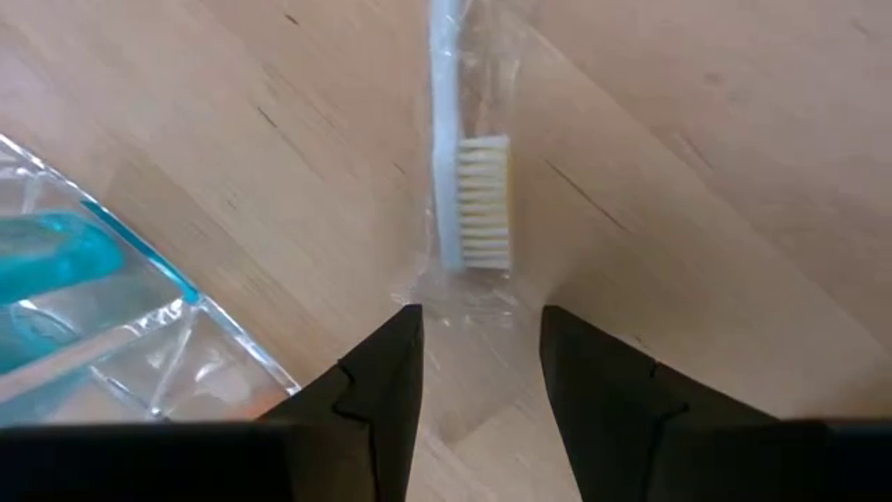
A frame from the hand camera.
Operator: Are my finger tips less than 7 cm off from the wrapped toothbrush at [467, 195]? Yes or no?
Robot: yes
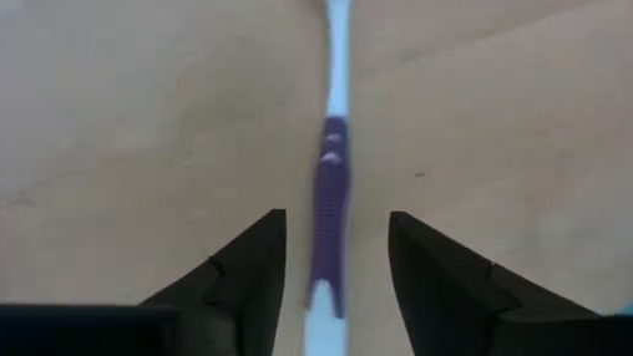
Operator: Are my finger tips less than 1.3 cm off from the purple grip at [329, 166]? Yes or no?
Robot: no
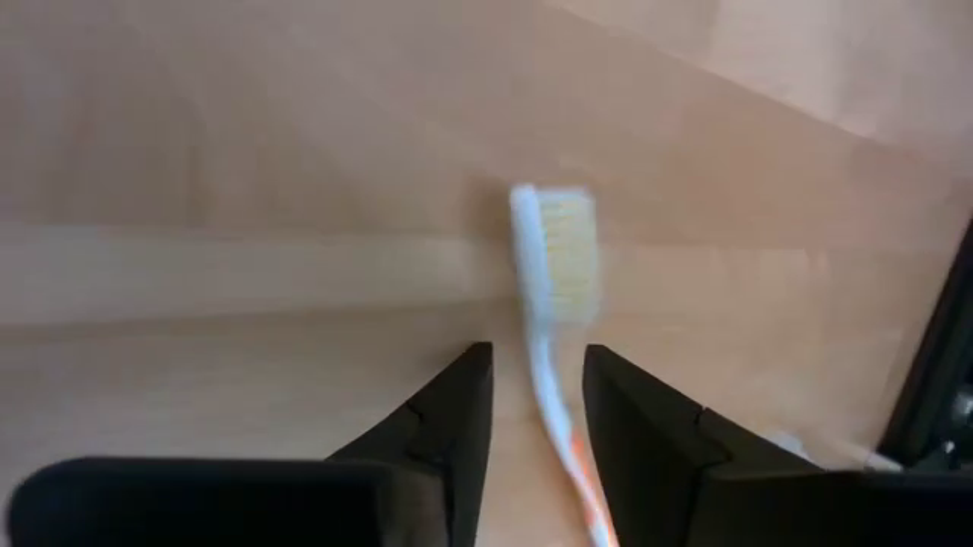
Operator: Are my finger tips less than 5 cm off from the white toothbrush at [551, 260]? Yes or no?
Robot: yes
